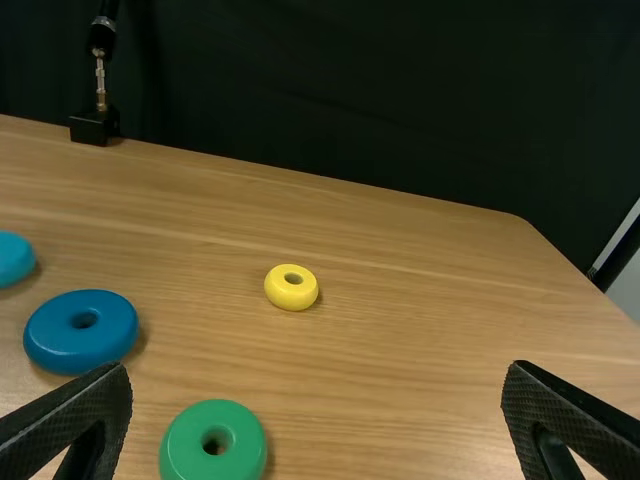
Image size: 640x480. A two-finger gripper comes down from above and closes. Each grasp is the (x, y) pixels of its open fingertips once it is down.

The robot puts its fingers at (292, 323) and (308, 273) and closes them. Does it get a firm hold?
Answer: Yes

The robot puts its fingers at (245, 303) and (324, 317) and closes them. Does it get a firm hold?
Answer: No

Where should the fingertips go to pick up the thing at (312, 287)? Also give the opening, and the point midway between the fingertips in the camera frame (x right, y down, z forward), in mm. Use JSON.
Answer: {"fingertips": [[252, 283], [326, 302]], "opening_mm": 69, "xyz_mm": [-22, 47, 354]}

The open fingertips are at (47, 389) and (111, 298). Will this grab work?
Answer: Yes

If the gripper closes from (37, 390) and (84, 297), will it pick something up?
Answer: Yes

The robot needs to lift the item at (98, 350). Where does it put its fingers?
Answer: [[4, 354], [154, 325]]

